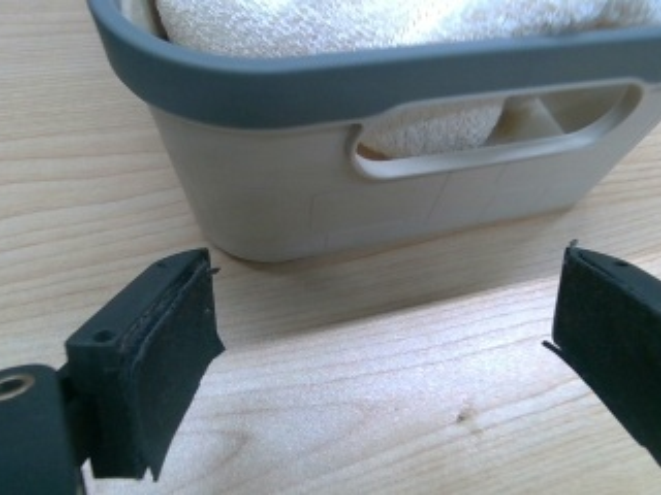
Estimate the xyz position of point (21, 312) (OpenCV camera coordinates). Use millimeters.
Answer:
(-104, 22, 152)

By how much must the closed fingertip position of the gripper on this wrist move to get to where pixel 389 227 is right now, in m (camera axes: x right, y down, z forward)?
(0.009, -0.015, 0.047)

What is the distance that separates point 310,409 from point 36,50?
0.220 m

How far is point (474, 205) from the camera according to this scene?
0.163 meters

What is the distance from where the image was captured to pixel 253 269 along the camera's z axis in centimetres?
16.7

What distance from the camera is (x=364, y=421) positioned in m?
0.140

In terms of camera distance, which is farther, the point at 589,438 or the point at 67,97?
the point at 67,97

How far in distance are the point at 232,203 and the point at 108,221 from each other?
70mm

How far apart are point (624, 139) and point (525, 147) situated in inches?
1.58

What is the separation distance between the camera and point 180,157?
0.121m

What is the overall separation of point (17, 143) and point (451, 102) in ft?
0.599

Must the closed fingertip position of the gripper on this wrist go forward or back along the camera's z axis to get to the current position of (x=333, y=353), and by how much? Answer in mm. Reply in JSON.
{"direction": "forward", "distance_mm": 38}

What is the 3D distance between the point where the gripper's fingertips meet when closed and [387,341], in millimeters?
50

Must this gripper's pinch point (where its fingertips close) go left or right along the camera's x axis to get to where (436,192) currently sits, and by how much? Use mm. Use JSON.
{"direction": "right", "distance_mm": 23}

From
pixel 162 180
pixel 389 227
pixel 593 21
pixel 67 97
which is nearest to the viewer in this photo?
pixel 593 21

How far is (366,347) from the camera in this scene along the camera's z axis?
154 mm

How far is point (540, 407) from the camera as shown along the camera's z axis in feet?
0.479

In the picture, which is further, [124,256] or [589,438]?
[124,256]

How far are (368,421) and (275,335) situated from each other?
4.2cm

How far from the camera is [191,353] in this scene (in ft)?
0.282

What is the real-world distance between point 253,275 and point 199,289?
0.076 metres

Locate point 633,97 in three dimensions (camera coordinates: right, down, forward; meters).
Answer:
(0.089, -0.044, 0.128)

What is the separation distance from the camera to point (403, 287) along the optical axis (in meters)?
0.167

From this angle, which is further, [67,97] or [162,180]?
[67,97]

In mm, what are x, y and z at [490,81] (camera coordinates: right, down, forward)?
(37, -39, 103)

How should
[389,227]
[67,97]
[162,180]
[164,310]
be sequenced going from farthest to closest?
[67,97], [162,180], [389,227], [164,310]

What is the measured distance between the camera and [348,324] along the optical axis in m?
0.158
